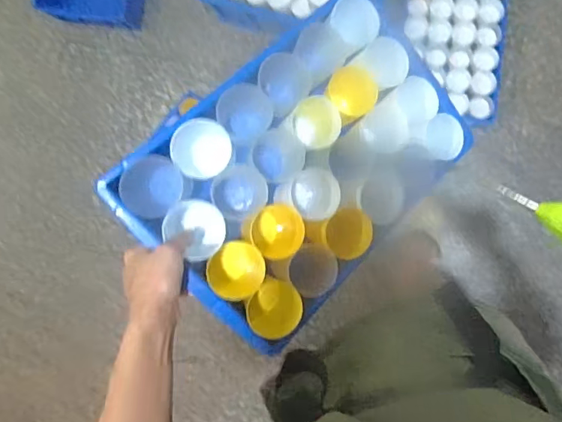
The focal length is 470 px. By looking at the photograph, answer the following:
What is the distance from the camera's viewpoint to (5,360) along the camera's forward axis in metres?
1.49

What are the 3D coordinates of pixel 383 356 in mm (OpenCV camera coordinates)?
(120, 166, 525)

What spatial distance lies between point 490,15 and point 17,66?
4.358 feet

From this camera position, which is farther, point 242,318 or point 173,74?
point 173,74

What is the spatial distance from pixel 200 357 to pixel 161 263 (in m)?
0.94

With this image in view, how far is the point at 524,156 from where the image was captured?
116.9cm

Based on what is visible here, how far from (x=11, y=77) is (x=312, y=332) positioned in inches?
44.77

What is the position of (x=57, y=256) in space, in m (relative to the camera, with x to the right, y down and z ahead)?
(-0.619, 0.127, 1.452)

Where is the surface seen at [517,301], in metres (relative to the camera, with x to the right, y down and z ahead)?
(0.645, 0.245, 1.183)

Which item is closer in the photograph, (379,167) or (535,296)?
(379,167)

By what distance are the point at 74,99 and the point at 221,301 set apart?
1.11 metres

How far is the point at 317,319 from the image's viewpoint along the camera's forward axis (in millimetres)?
1251

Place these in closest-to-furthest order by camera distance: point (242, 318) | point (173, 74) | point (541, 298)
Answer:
point (242, 318) < point (541, 298) < point (173, 74)

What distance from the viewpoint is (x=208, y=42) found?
137.3 centimetres

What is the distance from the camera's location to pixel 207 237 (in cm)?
62.7

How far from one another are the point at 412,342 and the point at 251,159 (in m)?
0.31

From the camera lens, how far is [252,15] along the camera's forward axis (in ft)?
3.87

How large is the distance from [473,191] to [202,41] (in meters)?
0.88

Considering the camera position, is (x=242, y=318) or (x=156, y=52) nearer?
(x=242, y=318)

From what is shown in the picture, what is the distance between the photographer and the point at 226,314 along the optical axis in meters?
0.53

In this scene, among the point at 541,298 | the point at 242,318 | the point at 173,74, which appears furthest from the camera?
the point at 173,74

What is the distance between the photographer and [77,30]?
4.526ft

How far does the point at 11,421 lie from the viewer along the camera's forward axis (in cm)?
147.9
